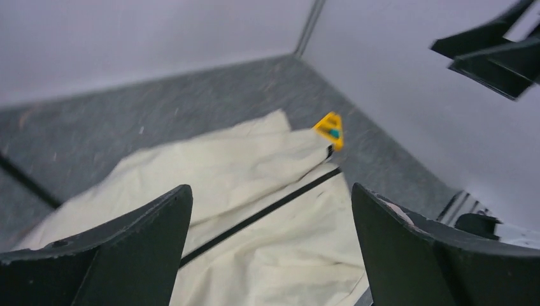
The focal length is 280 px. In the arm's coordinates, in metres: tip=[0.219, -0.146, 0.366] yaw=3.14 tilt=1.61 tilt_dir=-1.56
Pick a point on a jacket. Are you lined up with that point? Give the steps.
Jacket: pixel (255, 249)
Spot straight below the gripper: below the picture
Offset right in the picture ≈ 0.062 m
Offset up in the picture ≈ 0.110 m
Picture right, in the arm's axes = (cos(yaw), sin(yaw)) = (cos(3.14), sin(3.14)) = (-1.000, 0.002)
Picture up, in the arm's axes = (-sin(yaw), cos(yaw)) = (-0.002, -1.000)
Move = offset right × picture right + offset up × picture up = 0.062 × (-1.000, 0.002) + 0.110 × (-0.002, -1.000) = (-0.062, -0.110) m
New position = tip + move = (0.219, -0.146) + (-0.062, -0.110) = (0.157, -0.256) m
Distance to move = √((-0.062)² + (-0.110)²) = 0.126 m
Lined up (within 0.02 m)? 0.126 ≥ 0.02, so no
